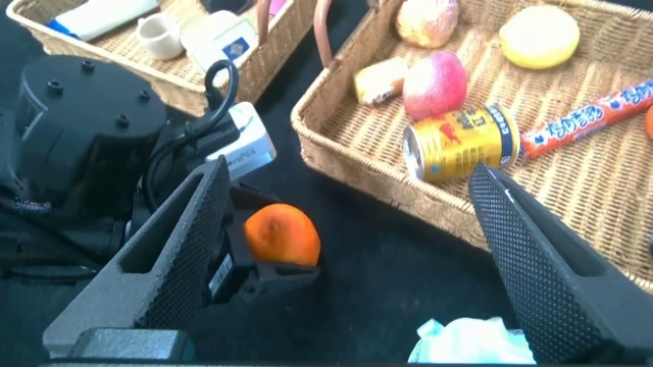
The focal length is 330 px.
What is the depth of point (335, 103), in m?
0.40
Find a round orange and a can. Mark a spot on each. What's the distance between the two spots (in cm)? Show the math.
Round orange: pixel (282, 238), depth ≈ 27.6 cm
Can: pixel (459, 139), depth ≈ 30.2 cm
Difference across the image ≈ 18.1 cm
Depth difference = 30.2 - 27.6 = 2.6 cm
Total distance = sqrt(difference across the image^2 + depth difference^2) = sqrt(18.1^2 + 2.6^2) = 18.3 cm
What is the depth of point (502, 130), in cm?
30.1
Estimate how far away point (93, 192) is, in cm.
15.8
